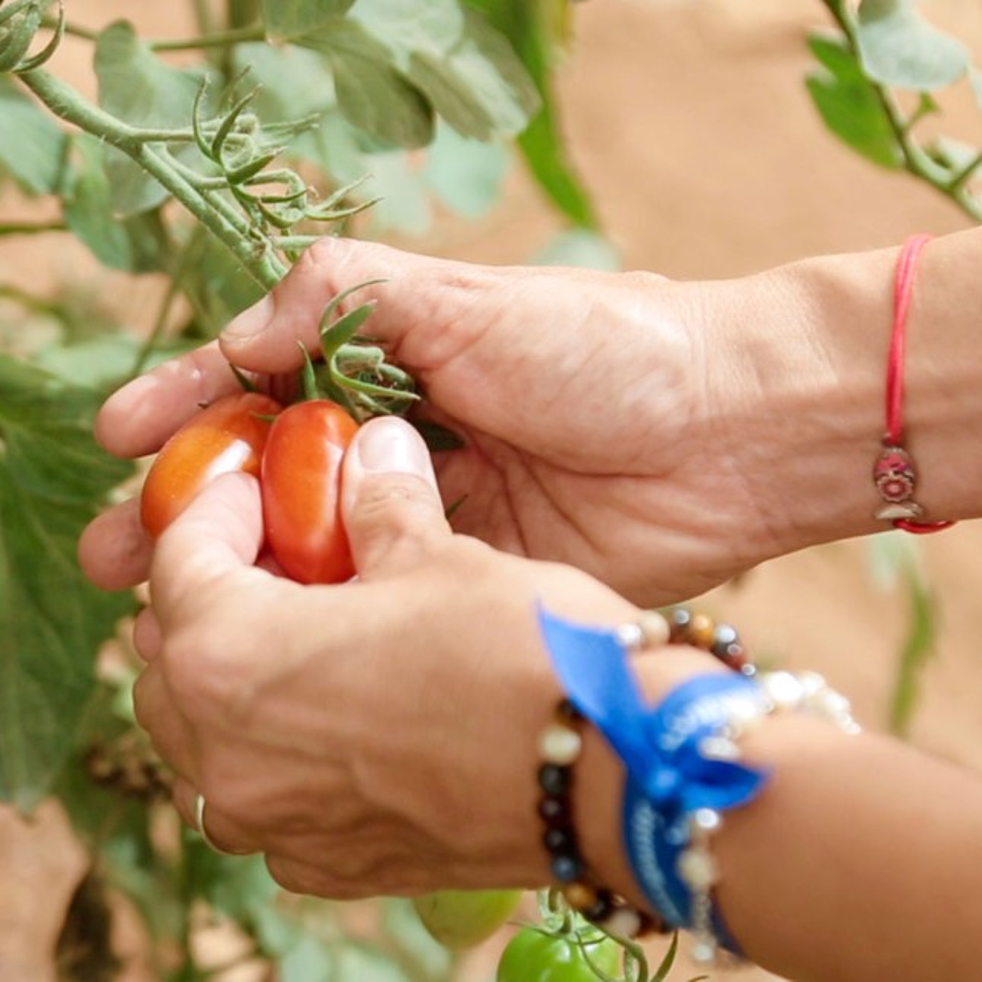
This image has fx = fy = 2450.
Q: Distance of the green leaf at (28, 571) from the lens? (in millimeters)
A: 609
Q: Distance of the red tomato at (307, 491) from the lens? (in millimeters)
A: 494
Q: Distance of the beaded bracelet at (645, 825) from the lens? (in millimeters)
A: 431
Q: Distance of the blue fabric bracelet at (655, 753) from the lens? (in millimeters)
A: 428
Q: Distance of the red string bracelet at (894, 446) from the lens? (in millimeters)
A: 558
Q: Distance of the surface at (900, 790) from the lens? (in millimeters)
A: 421
